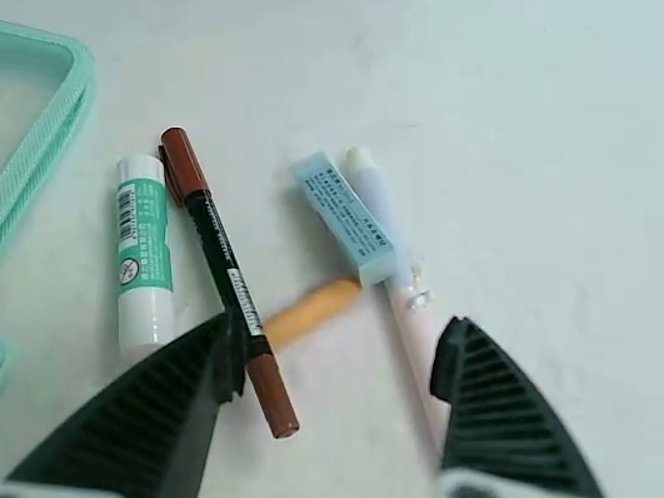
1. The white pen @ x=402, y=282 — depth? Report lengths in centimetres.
About 19.6 centimetres.
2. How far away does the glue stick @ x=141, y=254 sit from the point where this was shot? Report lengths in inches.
About 7.7 inches.
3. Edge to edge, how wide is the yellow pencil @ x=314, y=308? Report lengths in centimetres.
About 1.2 centimetres.
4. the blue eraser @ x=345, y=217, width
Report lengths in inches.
About 0.6 inches.
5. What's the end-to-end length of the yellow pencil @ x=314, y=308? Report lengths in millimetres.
About 39 millimetres.
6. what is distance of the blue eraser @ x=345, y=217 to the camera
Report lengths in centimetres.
About 19.9 centimetres.
